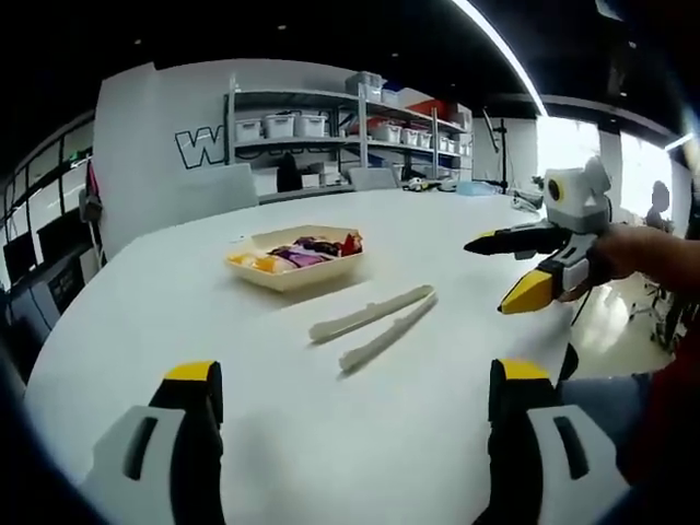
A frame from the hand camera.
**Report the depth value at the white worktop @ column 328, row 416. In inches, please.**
Looks like 4.7 inches.

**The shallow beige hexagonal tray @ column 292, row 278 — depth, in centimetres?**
The depth is 24.8 centimetres.

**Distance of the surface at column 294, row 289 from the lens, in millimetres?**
About 275 millimetres.

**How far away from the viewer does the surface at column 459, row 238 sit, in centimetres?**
Approximately 44.2 centimetres.

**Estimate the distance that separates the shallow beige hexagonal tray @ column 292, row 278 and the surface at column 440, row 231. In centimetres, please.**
About 37.6 centimetres, straight-line.

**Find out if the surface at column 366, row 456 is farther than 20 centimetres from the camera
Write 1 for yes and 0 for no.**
0

